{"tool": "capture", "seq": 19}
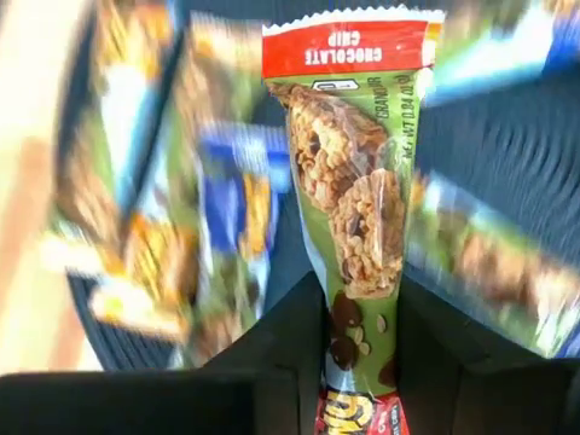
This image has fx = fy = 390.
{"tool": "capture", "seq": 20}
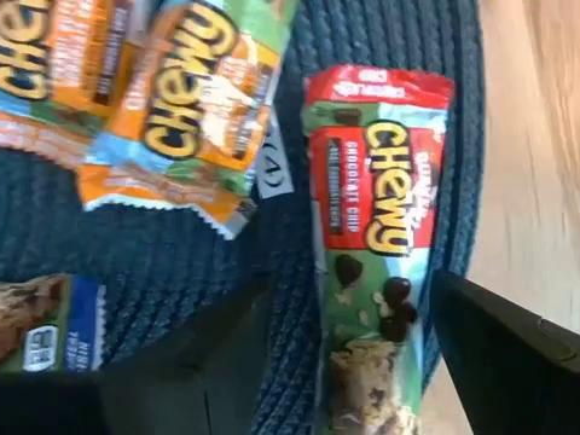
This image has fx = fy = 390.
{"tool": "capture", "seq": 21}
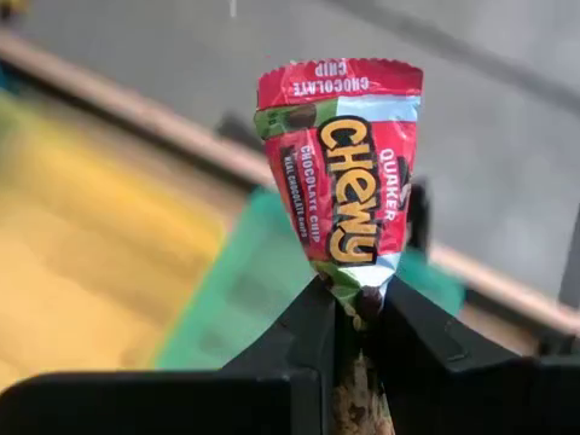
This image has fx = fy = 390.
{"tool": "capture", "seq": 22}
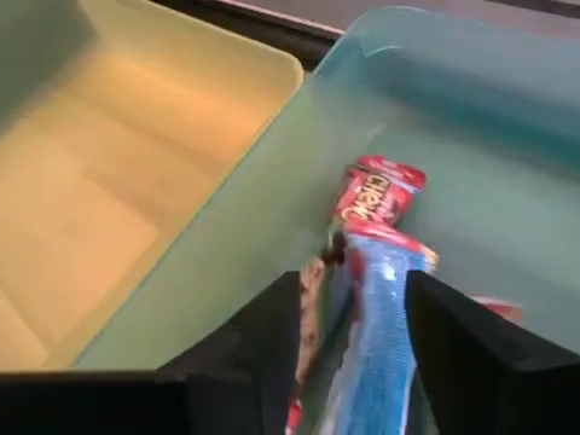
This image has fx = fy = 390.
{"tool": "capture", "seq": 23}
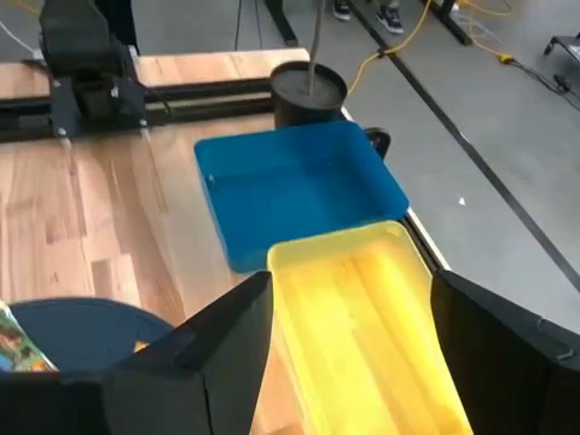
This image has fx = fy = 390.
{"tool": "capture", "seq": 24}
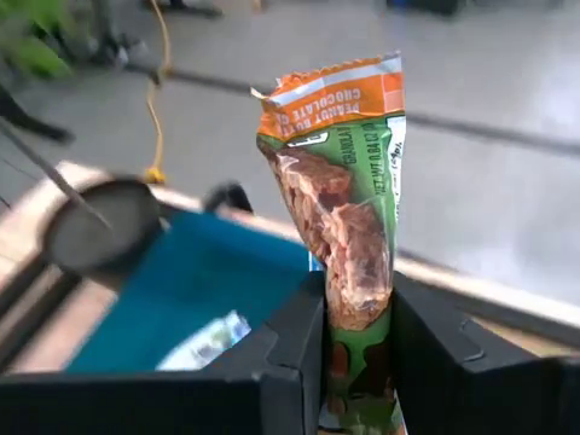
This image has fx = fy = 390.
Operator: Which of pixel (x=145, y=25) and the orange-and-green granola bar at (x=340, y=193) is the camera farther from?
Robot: pixel (x=145, y=25)
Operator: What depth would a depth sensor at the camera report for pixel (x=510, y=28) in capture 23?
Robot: 3110 millimetres
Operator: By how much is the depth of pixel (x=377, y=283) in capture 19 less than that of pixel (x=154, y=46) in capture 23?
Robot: 2064 millimetres
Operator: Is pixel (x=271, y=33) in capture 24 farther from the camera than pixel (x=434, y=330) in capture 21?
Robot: yes
